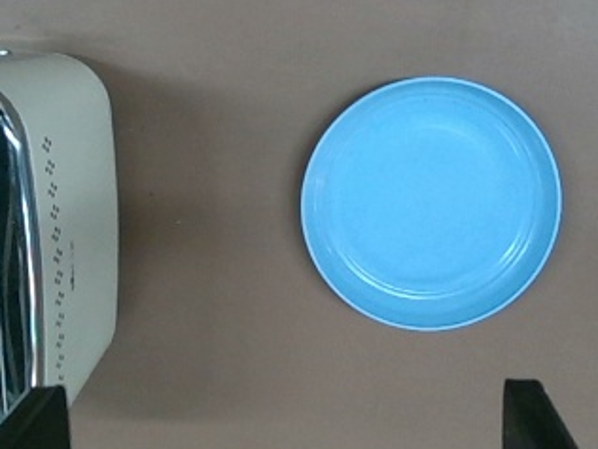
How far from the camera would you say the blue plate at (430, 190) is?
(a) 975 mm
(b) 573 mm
b
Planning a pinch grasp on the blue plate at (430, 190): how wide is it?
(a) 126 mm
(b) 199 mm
b
